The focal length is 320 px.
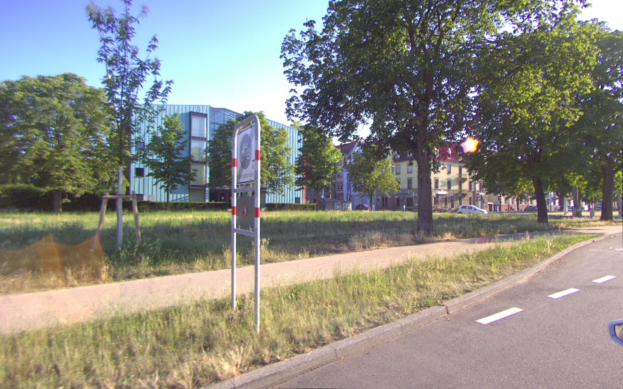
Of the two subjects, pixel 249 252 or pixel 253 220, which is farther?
pixel 249 252

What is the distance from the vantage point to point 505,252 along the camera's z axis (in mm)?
7932

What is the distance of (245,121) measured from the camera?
137 inches

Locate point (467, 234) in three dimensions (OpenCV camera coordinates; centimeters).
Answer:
(591, 138, 1230)

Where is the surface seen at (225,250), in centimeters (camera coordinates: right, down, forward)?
(-192, 111, 692)

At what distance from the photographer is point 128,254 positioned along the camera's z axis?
6.54 metres

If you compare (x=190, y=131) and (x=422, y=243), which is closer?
(x=422, y=243)

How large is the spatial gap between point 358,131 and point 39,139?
827 inches

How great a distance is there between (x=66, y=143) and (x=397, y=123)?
78.3ft

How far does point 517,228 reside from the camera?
48.6 ft

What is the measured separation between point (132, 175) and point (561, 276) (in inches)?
1728

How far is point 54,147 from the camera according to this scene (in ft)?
78.0

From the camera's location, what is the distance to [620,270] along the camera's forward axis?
7.02 meters

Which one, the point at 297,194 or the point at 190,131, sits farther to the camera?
the point at 297,194

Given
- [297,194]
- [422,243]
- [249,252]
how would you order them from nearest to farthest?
[249,252], [422,243], [297,194]

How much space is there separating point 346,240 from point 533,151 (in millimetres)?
15154

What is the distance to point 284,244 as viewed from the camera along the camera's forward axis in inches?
341

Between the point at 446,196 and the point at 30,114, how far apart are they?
239ft

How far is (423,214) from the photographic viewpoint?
1190 cm

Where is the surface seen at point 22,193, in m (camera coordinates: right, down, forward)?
(-26.49, -0.29, 29.01)

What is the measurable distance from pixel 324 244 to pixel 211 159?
26.8 m

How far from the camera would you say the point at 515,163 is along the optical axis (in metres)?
20.6

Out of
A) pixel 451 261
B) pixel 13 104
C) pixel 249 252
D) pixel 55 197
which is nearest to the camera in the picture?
pixel 451 261
